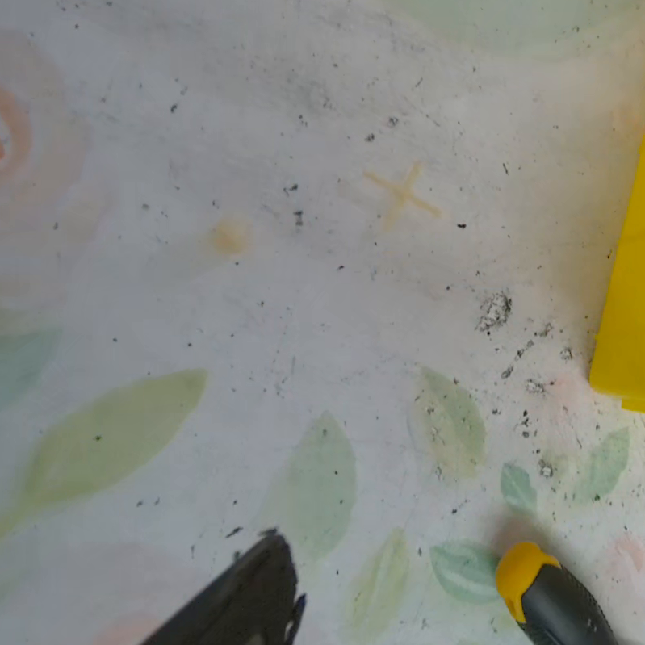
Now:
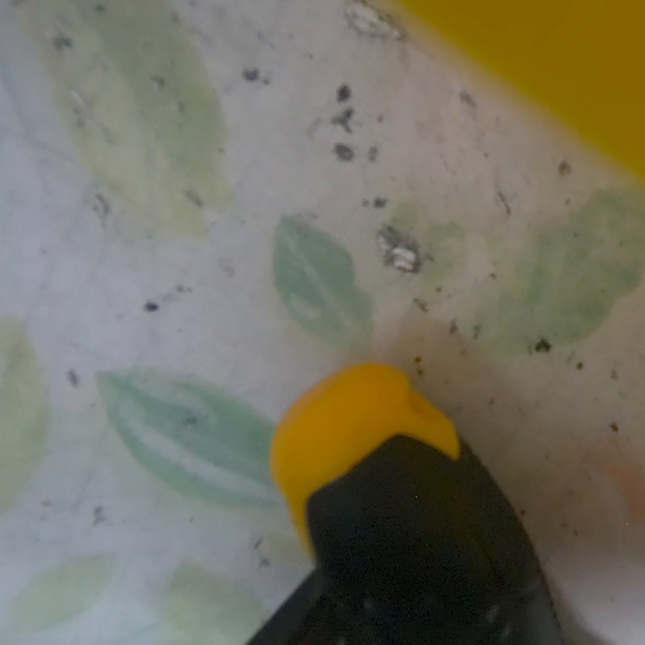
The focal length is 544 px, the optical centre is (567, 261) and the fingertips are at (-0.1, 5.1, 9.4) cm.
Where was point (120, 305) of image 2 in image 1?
[442, 513]
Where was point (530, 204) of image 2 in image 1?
[587, 442]
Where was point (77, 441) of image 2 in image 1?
[418, 584]
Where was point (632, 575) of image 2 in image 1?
[641, 597]
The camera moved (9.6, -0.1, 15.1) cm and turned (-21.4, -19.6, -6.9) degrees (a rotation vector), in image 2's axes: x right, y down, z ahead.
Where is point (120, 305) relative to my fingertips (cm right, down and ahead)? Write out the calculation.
Match in image 1: (442, 513)
Lens distortion: small
Corrected for the turn = (442, 513) rotated by (21.4, 19.6, 6.9) degrees = (620, 286)
Parallax in x = 620 - 120 = 500 px
Pixels from centre = 620 - 567 = 53 px
Depth = (focal length × move right - pixels from centre × move ahead) / parallax = (544 × 9.6 - 53 × 15.1) / 500 = (5222.4 - 800.3) / 500 = 4422.1 / 500 = 8.8 cm
Right of the camera = (x - centre x) × depth / focal length = (120 - 567) × 8.8 / 544 = -7.2 cm
Down from the camera = (y - centre y) × depth / focal length = (305 - 261) × 8.8 / 544 = 0.7 cm
Offset = (right, down, depth) - fingertips = (-7.2, 0.7, 8.8) - (-0.1, 5.1, 9.4) = (-7.1, -4.4, -0.6) cm
Would closing now pinch that exact spot? no
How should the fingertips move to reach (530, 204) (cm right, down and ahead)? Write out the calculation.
Match in image 1: (587, 442)
Lens distortion: small
Corrected for the turn = (587, 442) rotated by (21.4, 19.6, 6.9) degrees = (768, 249)
Parallax in x = 768 - 530 = 238 px
Pixels from centre = 768 - 567 = 201 px
Depth = (focal length × move right - pixels from centre × move ahead) / parallax = (544 × 9.6 - 201 × 15.1) / 238 = (5222.4 - 3035.1) / 238 = 2187.3 / 238 = 9.2 cm
Right of the camera = (x - centre x) × depth / focal length = (530 - 567) × 9.2 / 544 = -0.6 cm
Down from the camera = (y - centre y) × depth / focal length = (204 - 261) × 9.2 / 544 = -1.0 cm
Offset = (right, down, depth) - fingertips = (-0.6, -1.0, 9.2) - (-0.1, 5.1, 9.4) = (-0.5, -6.1, -0.2) cm
Would closing now pinch that exact spot? no
